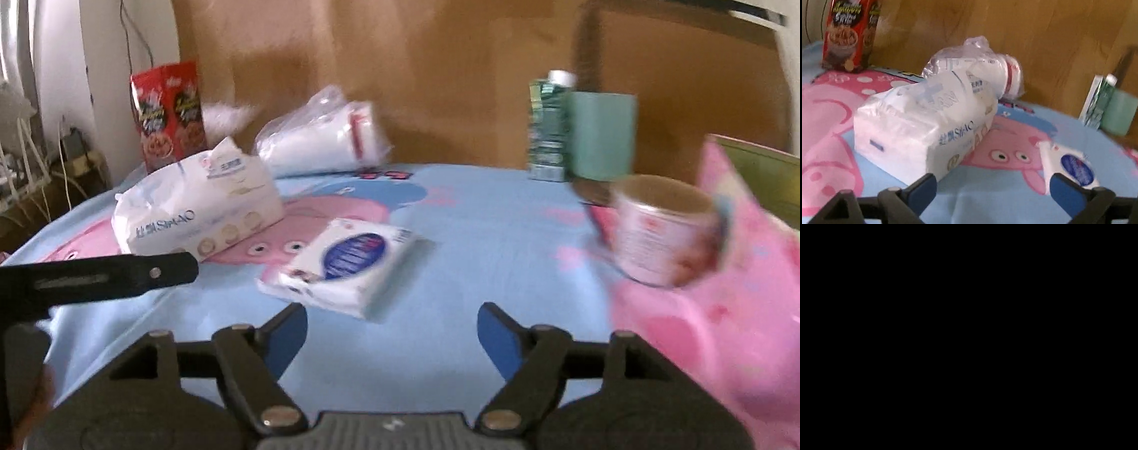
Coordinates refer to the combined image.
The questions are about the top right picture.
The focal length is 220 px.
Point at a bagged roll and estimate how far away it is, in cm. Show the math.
Position in the image: (990, 70)
Endpoints: (937, 52), (1023, 76)
Apparent span = √((1023 - 937)² + (76 - 52)²) = 89 px
True span ≈ 16.2 cm
Depth = focal length · true span / apparent span = 220 · 16.2 / 89 = 40.0 cm
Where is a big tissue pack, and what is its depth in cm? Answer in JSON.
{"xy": [922, 126], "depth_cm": 14.4}
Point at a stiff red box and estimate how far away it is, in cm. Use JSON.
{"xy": [851, 22], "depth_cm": 28.9}
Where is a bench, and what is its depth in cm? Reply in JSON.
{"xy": [1006, 217], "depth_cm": 16.6}
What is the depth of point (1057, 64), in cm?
49.3
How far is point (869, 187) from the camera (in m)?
0.145
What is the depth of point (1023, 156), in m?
0.257
